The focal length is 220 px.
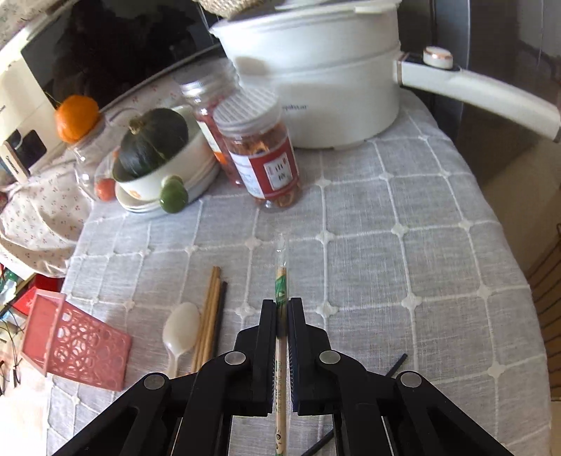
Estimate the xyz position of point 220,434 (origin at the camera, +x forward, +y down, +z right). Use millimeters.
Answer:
(46, 47, -14)

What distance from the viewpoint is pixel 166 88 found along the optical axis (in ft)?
1.410

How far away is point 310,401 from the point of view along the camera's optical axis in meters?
0.062

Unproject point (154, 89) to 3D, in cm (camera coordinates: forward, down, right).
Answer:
(41.7, -30.1, -26.0)

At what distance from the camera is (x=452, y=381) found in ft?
0.459

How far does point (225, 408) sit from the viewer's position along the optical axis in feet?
0.187

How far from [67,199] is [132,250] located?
0.342m

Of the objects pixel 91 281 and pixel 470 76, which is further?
pixel 91 281

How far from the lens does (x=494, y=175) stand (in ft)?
1.804

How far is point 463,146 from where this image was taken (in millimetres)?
372

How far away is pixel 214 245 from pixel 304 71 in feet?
0.662

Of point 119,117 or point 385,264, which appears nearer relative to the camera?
point 385,264

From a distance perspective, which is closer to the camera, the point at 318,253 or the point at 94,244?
the point at 318,253

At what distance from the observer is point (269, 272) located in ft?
0.775

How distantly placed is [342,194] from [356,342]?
15.2 centimetres

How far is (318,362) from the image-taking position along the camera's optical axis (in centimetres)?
7.4

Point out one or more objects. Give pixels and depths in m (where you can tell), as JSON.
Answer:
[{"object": "pink basket", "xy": [75, 346], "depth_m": 0.154}, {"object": "grey tablecloth", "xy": [386, 246], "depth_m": 0.221}, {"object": "white pot", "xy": [316, 77], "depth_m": 0.215}, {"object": "black chopstick", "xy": [396, 365], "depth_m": 0.162}, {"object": "glass jar", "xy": [87, 166]}, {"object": "white spoon", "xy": [181, 333], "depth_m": 0.208}]

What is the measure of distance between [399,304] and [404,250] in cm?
5.1
